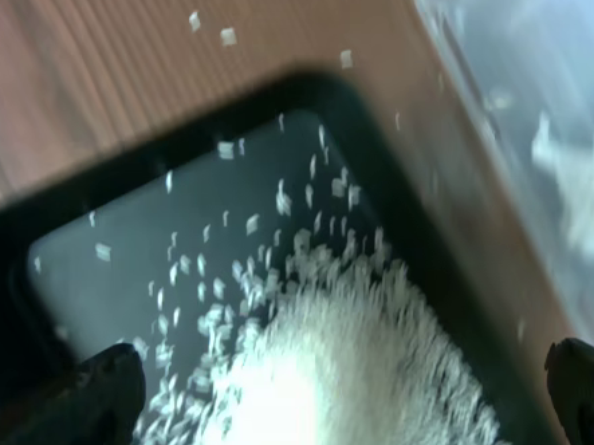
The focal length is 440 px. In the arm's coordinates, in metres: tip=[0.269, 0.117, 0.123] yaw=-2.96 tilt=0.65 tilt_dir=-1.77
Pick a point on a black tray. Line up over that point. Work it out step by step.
Black tray: pixel (0, 304)
Spot straight below the gripper: (269, 311)
Error right in the image ≈ -0.119 m
Error up in the image ≈ 0.005 m
Image right, in the arm's axes = (cos(yaw), sin(yaw)) = (cos(-2.96), sin(-2.96)) = (-0.984, -0.181)
Image up, in the arm's axes = (-sin(yaw), cos(yaw)) = (0.181, -0.984)
Move = error right × image right + error up × image up = -0.119 × (-0.984, -0.181) + 0.005 × (0.181, -0.984) = (0.118, 0.017) m
New position = tip + move = (0.269, 0.117) + (0.118, 0.017) = (0.387, 0.134) m
Length of the move = √(0.118² + 0.017²) = 0.119 m
Lined up before moving (within 0.02 m)? 0.119 ≥ 0.02, so no
